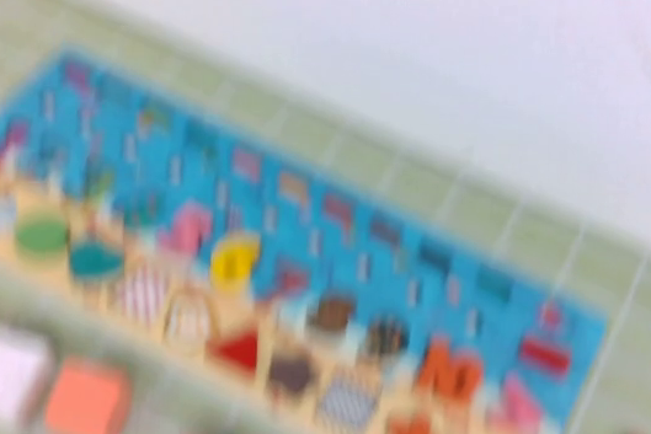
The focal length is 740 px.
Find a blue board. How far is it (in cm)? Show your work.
Pixel: (131, 146)
Edges: (15, 95), (583, 382)
Apparent size = √((583 − 15)² + (382 − 95)²) = 636 px
True size ≈ 44.8 cm
Distance from the camera = focal length × true size ÷ apparent size = 740 × 44.8 ÷ 636 = 52.1 cm
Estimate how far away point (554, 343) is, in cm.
50.0
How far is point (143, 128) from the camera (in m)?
0.551
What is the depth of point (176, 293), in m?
0.489
